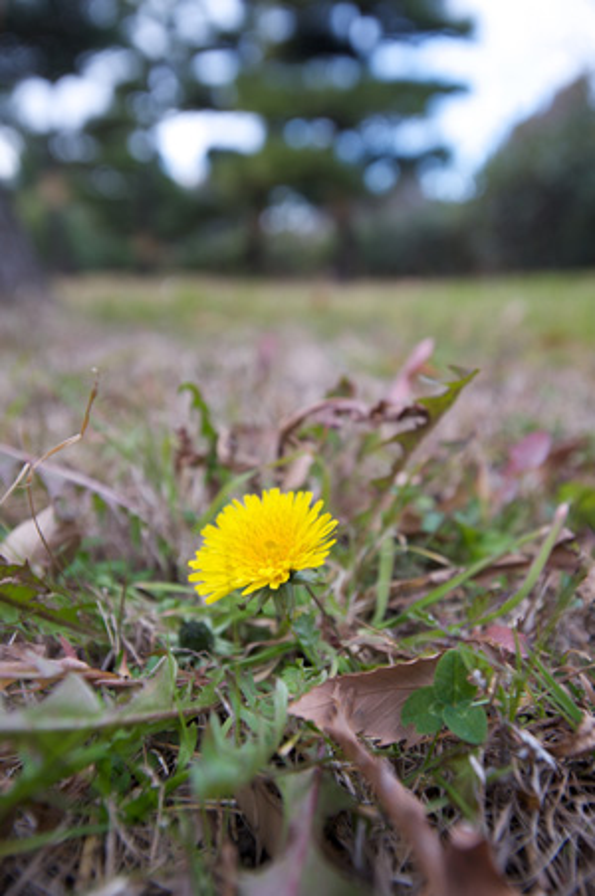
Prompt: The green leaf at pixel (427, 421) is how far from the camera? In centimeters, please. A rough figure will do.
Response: The z-distance from the camera to the green leaf at pixel (427, 421) is 23 centimeters.

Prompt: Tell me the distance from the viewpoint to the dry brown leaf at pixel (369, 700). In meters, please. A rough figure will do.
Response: From where the picture was taken, the dry brown leaf at pixel (369, 700) is about 0.16 meters away.

